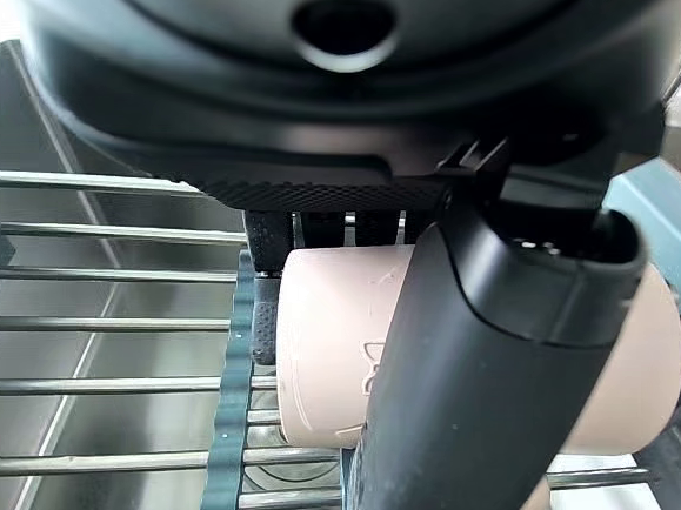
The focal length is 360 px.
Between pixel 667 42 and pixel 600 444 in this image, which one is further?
pixel 600 444

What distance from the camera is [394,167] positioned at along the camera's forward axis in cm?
6.5

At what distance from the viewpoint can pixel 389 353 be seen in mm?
79

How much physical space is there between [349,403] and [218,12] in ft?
0.275

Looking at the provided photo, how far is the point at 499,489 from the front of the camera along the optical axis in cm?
6.9

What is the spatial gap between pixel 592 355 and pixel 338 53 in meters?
0.060

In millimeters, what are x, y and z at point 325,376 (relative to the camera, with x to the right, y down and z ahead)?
(-4, 32, 90)

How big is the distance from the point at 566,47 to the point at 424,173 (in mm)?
28

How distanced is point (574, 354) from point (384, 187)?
0.150 ft

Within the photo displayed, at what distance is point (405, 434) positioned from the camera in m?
0.075

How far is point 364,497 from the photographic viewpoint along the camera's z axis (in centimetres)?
8.7

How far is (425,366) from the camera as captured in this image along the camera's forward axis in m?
0.069

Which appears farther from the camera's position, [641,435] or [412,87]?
[641,435]

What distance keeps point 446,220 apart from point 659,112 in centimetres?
3.6

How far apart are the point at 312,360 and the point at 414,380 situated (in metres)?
0.030

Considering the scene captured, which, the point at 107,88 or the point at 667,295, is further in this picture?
the point at 667,295

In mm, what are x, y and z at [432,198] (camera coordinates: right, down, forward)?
(20, -12, 77)

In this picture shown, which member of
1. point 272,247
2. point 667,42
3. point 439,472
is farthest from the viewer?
point 272,247

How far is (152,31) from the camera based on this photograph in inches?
1.81

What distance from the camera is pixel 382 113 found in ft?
0.177

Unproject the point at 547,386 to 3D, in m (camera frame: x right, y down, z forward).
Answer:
(0.037, 0.023, 0.060)

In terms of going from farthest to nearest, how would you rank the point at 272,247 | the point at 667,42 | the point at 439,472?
1. the point at 272,247
2. the point at 439,472
3. the point at 667,42

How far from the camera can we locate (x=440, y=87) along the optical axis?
51 millimetres
